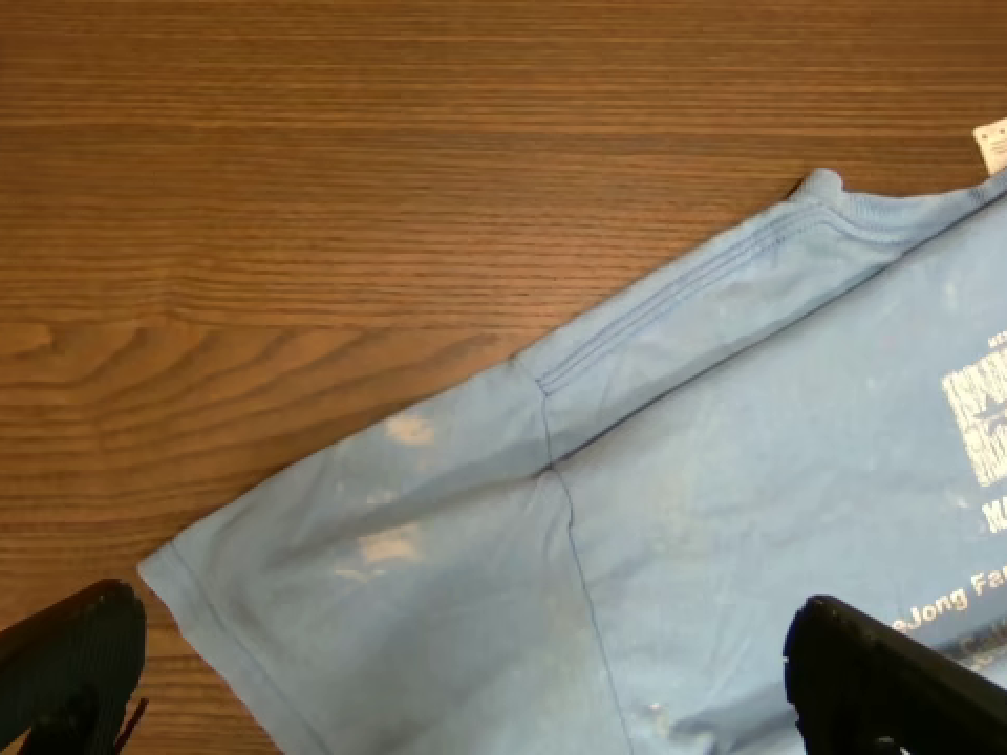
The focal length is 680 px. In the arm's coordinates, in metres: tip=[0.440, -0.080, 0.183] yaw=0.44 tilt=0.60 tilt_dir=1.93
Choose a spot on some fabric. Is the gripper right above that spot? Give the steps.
Fabric: at (829, 418)
Spot straight below the gripper: (444, 524)
Gap right in the image ≈ 0.164 m
Gap up in the image ≈ 0.044 m
Image right, in the arm's axes = (cos(yaw), sin(yaw)) = (cos(0.44), sin(0.44)) = (0.905, 0.426)
Image up, in the arm's axes = (-sin(yaw), cos(yaw)) = (-0.426, 0.905)
Move = gap right × image right + gap up × image up = 0.164 × (0.905, 0.426) + 0.044 × (-0.426, 0.905) = (0.130, 0.110) m
New position = tip + move = (0.440, -0.080) + (0.130, 0.110) = (0.570, 0.030) m
Distance to move = √(0.130² + 0.110²) = 0.170 m
Lined up (within 0.02 m)? 0.170 ≥ 0.02, so no
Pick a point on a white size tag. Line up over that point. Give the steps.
White size tag: at (1005, 135)
Spot straight below the gripper: (444, 524)
Gap right in the image ≈ 0.256 m
Gap up in the image ≈ 0.176 m
Image right, in the arm's axes = (cos(yaw), sin(yaw)) = (cos(0.44), sin(0.44)) = (0.905, 0.426)
Image up, in the arm's axes = (-sin(yaw), cos(yaw)) = (-0.426, 0.905)
Move = gap right × image right + gap up × image up = 0.256 × (0.905, 0.426) + 0.176 × (-0.426, 0.905) = (0.157, 0.268) m
New position = tip + move = (0.440, -0.080) + (0.157, 0.268) = (0.597, 0.188) m
Distance to move = √(0.157² + 0.268²) = 0.311 m
Lined up already (within 0.02 m)? 0.311 ≥ 0.02, so no
